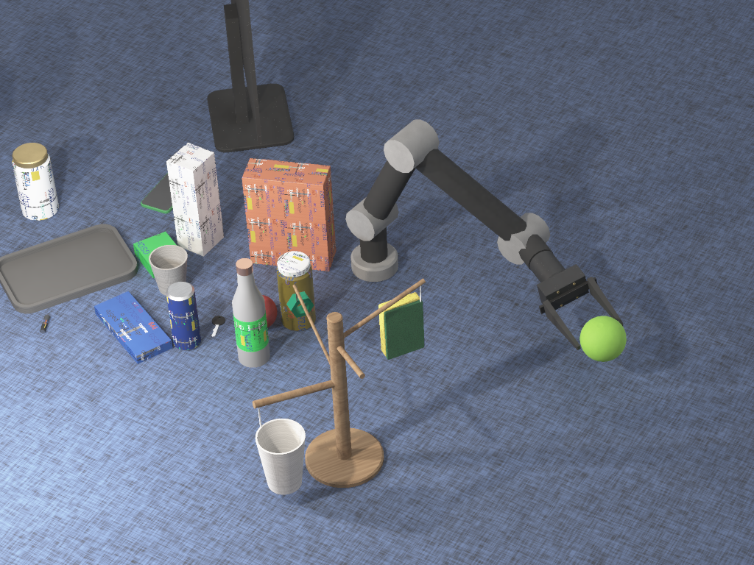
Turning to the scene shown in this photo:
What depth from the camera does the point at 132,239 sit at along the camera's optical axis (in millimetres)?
4031

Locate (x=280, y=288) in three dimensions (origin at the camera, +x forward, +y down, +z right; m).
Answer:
(3.745, 0.012, -0.180)

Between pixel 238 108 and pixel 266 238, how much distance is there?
0.463 metres

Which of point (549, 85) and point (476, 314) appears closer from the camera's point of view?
point (476, 314)

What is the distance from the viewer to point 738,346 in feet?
12.227

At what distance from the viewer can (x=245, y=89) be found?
172.77 inches

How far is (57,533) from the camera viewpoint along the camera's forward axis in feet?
11.291

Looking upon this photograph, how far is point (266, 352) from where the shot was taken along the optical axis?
3727 millimetres

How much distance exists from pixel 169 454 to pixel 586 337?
0.774 metres

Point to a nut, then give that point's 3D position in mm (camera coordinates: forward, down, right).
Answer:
(300, 309), at (3534, 47, -136)

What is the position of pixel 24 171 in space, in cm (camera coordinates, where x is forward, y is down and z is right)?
(399.8, -22.1, -70.4)

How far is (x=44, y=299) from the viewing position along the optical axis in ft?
12.793

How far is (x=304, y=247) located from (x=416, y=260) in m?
0.225

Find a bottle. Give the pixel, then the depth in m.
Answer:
(249, 318), 3.654 m

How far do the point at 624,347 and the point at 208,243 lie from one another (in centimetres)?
89.1

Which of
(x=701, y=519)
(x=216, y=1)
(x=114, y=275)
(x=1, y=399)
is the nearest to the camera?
(x=701, y=519)

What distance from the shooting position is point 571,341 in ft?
11.903

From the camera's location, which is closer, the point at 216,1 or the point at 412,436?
the point at 412,436

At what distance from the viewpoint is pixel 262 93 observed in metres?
4.373
